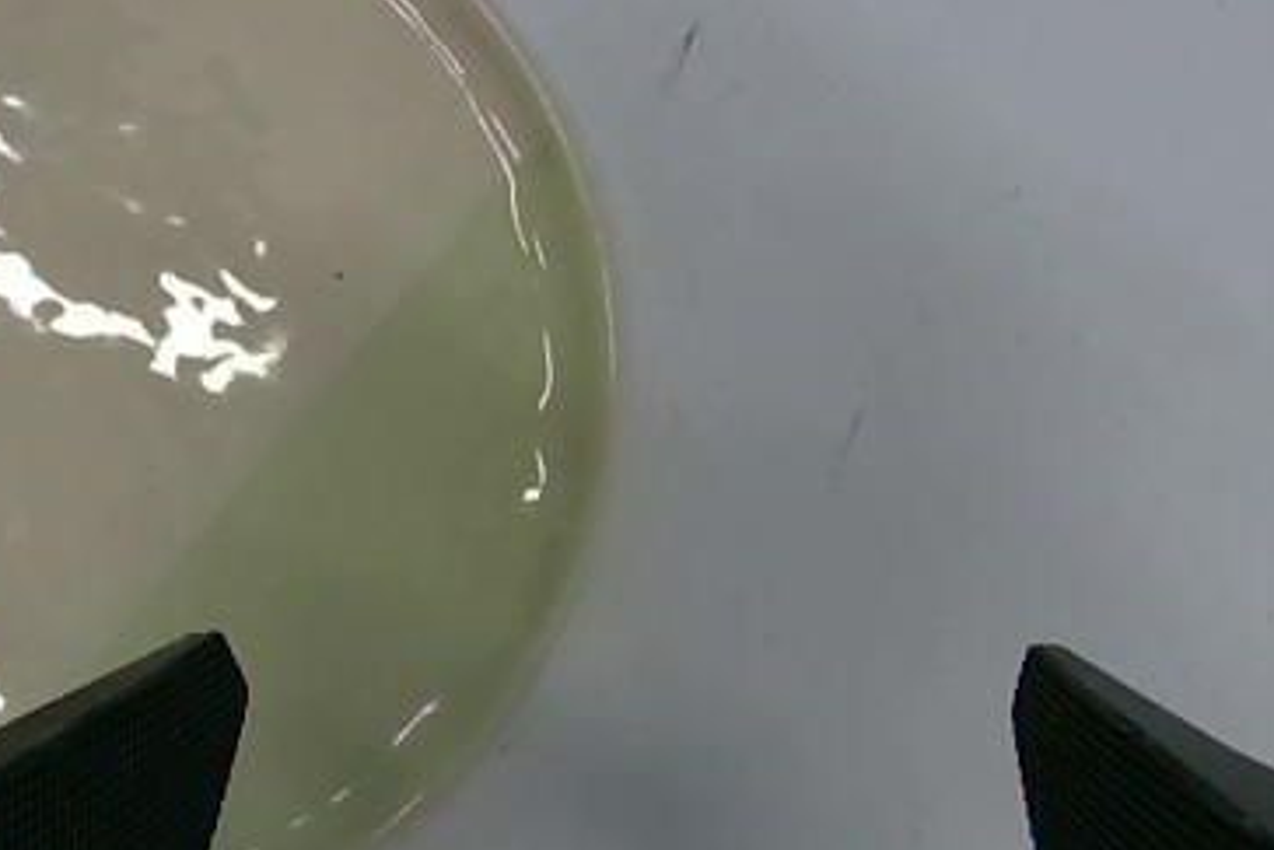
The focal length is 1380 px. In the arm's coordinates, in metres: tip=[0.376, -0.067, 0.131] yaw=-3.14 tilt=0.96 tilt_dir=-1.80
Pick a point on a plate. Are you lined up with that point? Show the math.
Plate: pixel (85, 250)
Where the gripper would land if it went straight down: (449, 616)
Error right in the picture ≈ -0.067 m
Error up in the picture ≈ 0.065 m
Picture right, in the arm's axes = (cos(yaw), sin(yaw)) = (cos(-3.14), sin(-3.14)) = (-1.000, -0.002)
Picture up, in the arm's axes = (-sin(yaw), cos(yaw)) = (0.002, -1.000)
Move = error right * picture right + error up * picture up = -0.067 * (-1.000, -0.002) + 0.065 * (0.002, -1.000) = (0.067, -0.065) m
Goal = tip + move = (0.376, -0.067) + (0.067, -0.065) = (0.443, -0.132) m
Length of the move = sqrt(0.067^2 + (-0.065)^2) = 0.093 m
Lined up (within 0.02 m)? 0.093 >= 0.02, so no
